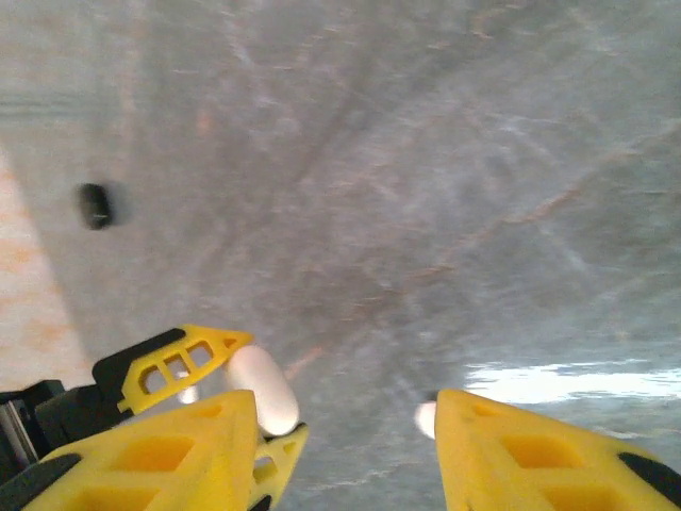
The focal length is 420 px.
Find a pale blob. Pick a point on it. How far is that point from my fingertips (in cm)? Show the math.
Where the fingertips would meet: at (346, 408), depth ~ 9.3 cm
Pale blob: at (426, 418), depth ~ 20.6 cm
Ahead = object depth - fingertip depth = 20.6 - 9.3 = 11.3 cm
Right of the fingertips ~ 4.0 cm
Down from the fingertips ~ 4.8 cm
Total distance = sqrt(ahead**2 + right**2 + down**2) = sqrt(11.3**2 + 4.0**2 + 4.8**2) = 12.9 cm
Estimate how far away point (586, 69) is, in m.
0.133
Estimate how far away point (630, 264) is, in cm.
13.9
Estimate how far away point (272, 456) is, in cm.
18.1
